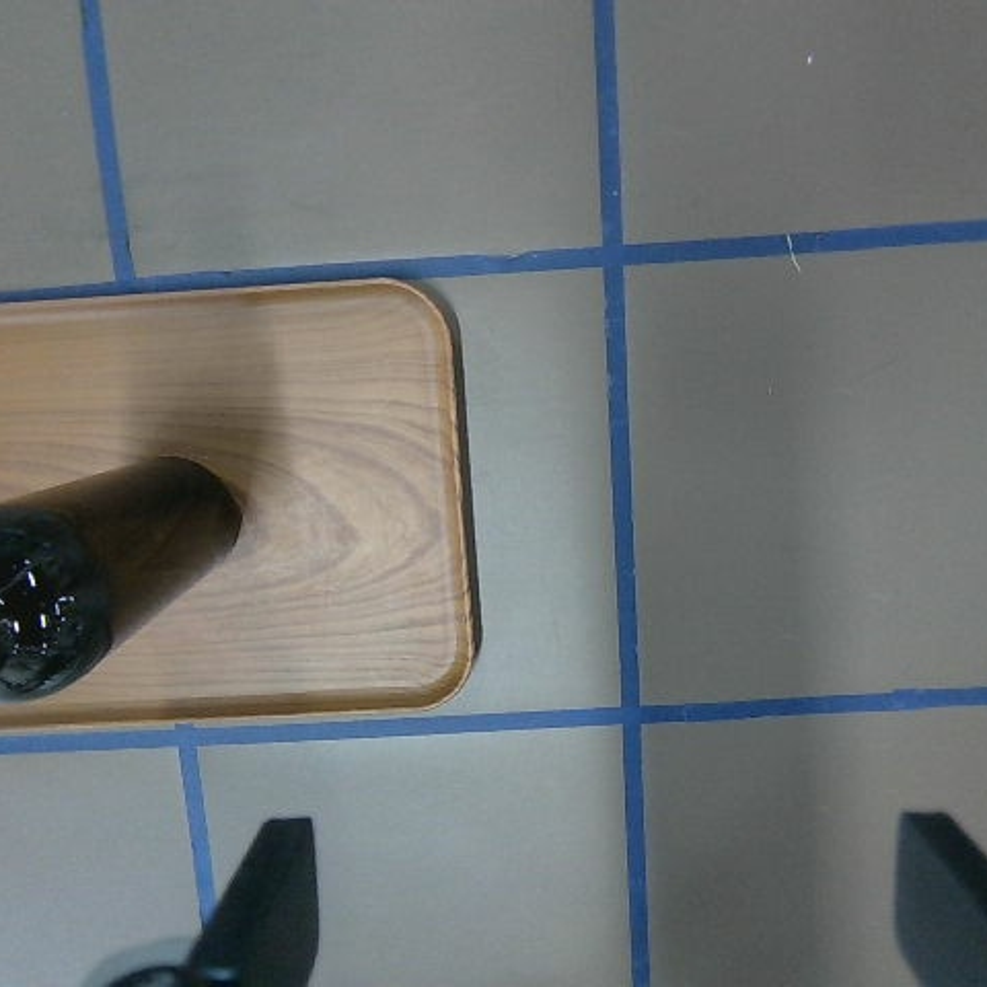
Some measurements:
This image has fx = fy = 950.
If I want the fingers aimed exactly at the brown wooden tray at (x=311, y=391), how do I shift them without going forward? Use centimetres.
Left 12.3 centimetres, up 7.4 centimetres
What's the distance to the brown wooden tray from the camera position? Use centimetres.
~48.1 centimetres
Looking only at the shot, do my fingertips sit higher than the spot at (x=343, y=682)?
No
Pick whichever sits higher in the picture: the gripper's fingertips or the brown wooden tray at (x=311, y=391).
The brown wooden tray at (x=311, y=391)
